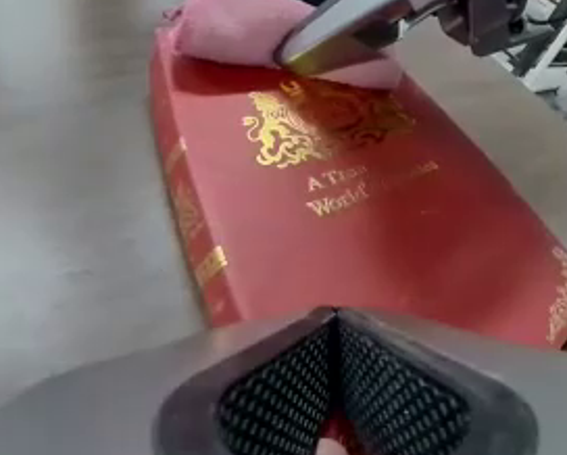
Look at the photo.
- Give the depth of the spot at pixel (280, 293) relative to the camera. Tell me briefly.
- 4.7 in, roughly.
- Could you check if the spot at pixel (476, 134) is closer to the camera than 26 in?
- yes
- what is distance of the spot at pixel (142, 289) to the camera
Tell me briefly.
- Approximately 6.1 in.
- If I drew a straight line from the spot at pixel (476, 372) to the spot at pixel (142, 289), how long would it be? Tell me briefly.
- Straight line: 5.6 in.
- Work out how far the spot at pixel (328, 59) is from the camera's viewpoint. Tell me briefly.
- Roughly 6.3 in.
